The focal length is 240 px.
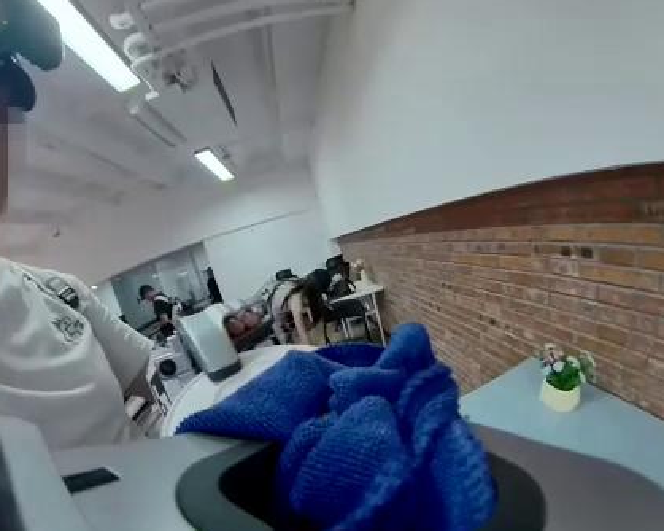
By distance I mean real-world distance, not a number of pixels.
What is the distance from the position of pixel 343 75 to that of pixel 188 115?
135.5 centimetres

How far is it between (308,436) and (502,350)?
1213 mm

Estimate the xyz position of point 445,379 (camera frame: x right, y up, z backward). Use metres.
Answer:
(0.044, -0.044, -0.080)

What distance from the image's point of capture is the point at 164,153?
3.265 metres

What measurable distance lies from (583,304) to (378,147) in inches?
52.70

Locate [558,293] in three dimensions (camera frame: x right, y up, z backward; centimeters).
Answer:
(74.8, -7.2, -58.8)

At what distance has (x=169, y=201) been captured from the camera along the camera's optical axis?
4.467m

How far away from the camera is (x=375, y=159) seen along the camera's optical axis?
5.017ft

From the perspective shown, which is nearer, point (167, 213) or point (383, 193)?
point (383, 193)

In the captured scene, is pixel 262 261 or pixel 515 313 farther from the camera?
pixel 262 261

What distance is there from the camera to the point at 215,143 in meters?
2.772

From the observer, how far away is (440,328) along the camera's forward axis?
1.506m

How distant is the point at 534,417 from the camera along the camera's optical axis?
1.538 ft

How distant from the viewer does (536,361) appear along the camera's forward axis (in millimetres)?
681

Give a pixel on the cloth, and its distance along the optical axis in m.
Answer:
(366, 449), 0.059 m

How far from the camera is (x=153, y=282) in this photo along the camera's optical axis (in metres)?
4.717

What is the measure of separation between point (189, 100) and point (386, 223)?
1.924 meters

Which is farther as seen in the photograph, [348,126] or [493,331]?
[348,126]
